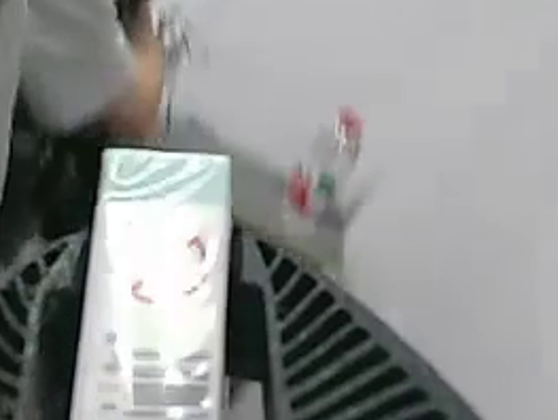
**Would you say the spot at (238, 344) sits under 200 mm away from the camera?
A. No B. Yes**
B. Yes

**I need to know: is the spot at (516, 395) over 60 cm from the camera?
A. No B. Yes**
B. Yes

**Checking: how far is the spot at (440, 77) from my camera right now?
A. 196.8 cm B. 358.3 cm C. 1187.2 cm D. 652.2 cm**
A. 196.8 cm

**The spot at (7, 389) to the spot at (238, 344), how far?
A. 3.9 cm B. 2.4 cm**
A. 3.9 cm

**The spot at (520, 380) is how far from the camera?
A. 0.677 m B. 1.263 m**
B. 1.263 m

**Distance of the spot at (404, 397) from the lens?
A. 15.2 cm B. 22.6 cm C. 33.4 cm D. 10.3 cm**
D. 10.3 cm

